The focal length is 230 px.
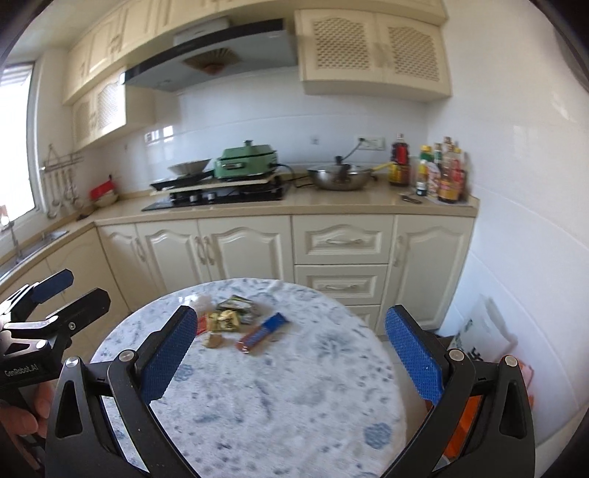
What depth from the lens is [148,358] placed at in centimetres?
6.4

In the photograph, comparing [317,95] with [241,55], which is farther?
[317,95]

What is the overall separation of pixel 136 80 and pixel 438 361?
1432 millimetres

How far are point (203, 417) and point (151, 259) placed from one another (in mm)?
1023

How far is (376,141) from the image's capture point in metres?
1.162

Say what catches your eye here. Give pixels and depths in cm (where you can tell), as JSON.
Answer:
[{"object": "white bag", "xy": [482, 331]}, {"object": "orange bag", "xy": [464, 422]}, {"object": "bar wrapper", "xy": [262, 332], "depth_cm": 37.4}]

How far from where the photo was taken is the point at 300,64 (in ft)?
2.611

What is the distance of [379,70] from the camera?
755mm

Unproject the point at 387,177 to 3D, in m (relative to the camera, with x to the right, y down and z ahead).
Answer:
(0.579, -0.375, 1.211)

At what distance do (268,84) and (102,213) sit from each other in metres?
1.356

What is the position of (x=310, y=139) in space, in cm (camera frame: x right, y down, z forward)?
(12.3, -58.5, 121.8)

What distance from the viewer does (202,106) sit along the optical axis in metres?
1.188

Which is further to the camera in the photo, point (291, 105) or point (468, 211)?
point (291, 105)

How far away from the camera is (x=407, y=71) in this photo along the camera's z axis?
2.389 ft

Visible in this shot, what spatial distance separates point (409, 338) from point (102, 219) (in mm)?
1447

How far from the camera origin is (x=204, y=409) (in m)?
0.240

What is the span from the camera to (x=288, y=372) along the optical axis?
0.305 meters

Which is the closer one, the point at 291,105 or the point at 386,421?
the point at 386,421
